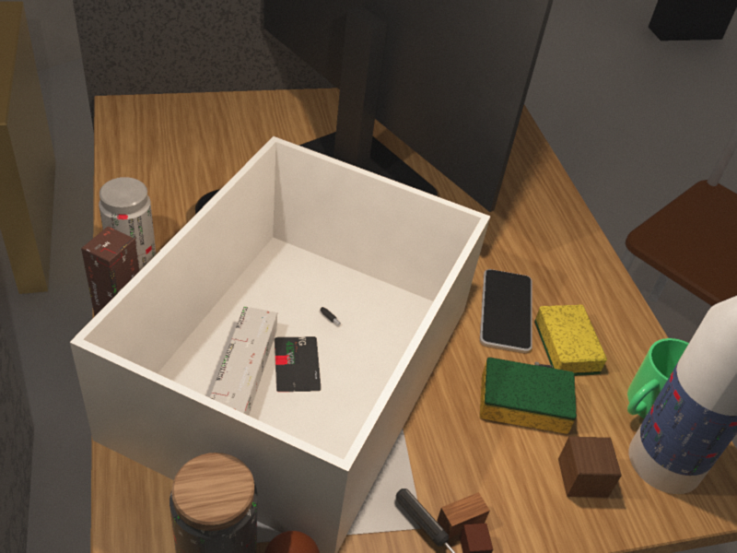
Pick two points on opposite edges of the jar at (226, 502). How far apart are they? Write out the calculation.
Physical span ≈ 7.8 cm
Endpoints: (169, 502), (257, 502)
Span in pixels = 257 - 169 = 88 px
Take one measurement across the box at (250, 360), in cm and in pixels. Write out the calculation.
Physical span ≈ 4.9 cm
Endpoints: (226, 352), (265, 365)
Span in pixels = √((265 - 226)² + (365 - 352)²) = 41 px
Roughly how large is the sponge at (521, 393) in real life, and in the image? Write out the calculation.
Physical span ≈ 11.3 cm
Endpoints: (481, 387), (575, 403)
Span in pixels = √((575 - 481)² + (403 - 387)²) = 95 px
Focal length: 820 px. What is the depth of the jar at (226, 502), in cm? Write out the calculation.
Depth = focal length × physical span / span in pixels = 820 × 7.8 / 88 = 72.7 cm
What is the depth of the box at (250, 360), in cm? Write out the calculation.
Depth = focal length × physical span / span in pixels = 820 × 4.9 / 41 = 98.0 cm
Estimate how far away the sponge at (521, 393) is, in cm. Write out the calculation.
Depth = focal length × physical span / span in pixels = 820 × 11.3 / 95 = 97.5 cm
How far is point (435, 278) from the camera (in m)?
1.086
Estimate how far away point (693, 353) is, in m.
0.833
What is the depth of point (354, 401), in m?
0.984
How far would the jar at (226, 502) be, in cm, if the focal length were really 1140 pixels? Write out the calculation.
Depth = focal length × physical span / span in pixels = 1140 × 7.8 / 88 = 101.0 cm
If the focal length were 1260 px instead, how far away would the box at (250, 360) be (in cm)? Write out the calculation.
Depth = focal length × physical span / span in pixels = 1260 × 4.9 / 41 = 150.6 cm
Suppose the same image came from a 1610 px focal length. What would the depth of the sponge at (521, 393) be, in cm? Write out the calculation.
Depth = focal length × physical span / span in pixels = 1610 × 11.3 / 95 = 191.5 cm
